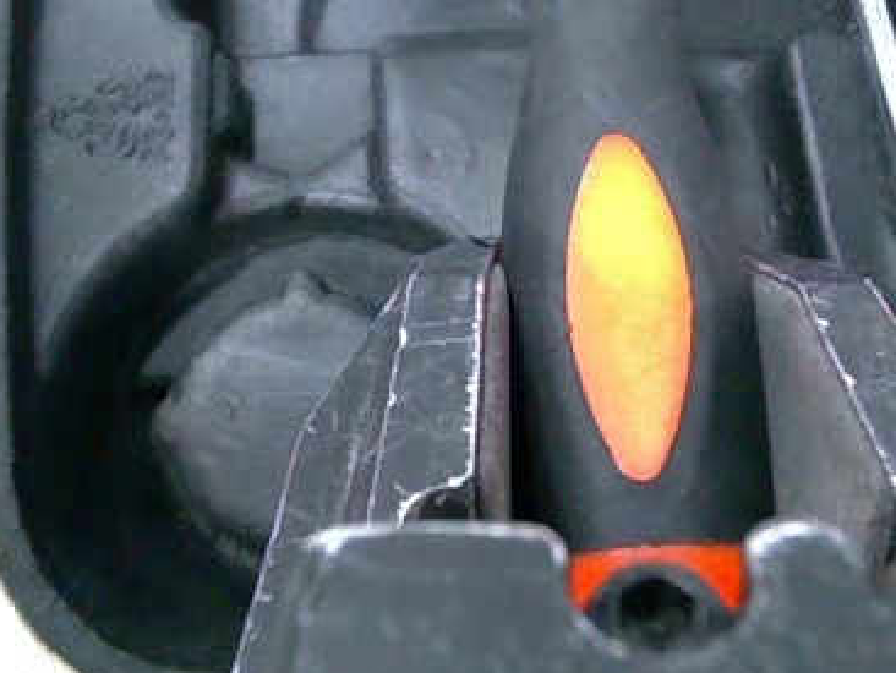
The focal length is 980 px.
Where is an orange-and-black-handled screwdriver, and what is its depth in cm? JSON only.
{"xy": [642, 407], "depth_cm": 8.1}
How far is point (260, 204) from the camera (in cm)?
11.7
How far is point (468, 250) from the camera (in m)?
0.093
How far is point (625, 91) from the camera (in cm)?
9.4
